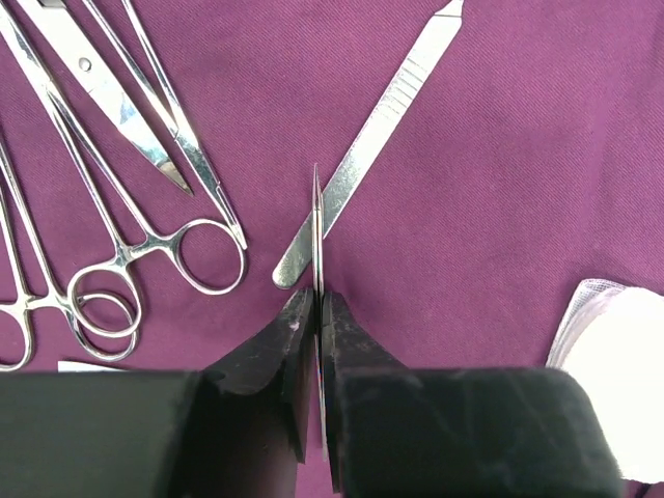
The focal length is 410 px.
Say which is more distant from the camera: the spot at (45, 99) or the spot at (590, 240).
the spot at (590, 240)
which is nearer, the spot at (485, 97) or the spot at (378, 310)
the spot at (485, 97)
What distance is the spot at (137, 292) from the camera at? [millimeters] Roughly is fine. Don't use digits.
one hundred forty-four millimetres
From where this photo was taken, how far away is the spot at (408, 75)? [millimeters] Roughly is fine. Don't use digits.
one hundred twenty-six millimetres
How far back from the lens is the spot at (380, 60)? [millimeters] Roughly is fine. Don't use digits.
one hundred twenty-five millimetres
How far apart are the spot at (485, 97) and the spot at (45, 99) in real space, point to point? [millimeters] Roughly is fine. Don't use digits.
one hundred thirty-eight millimetres
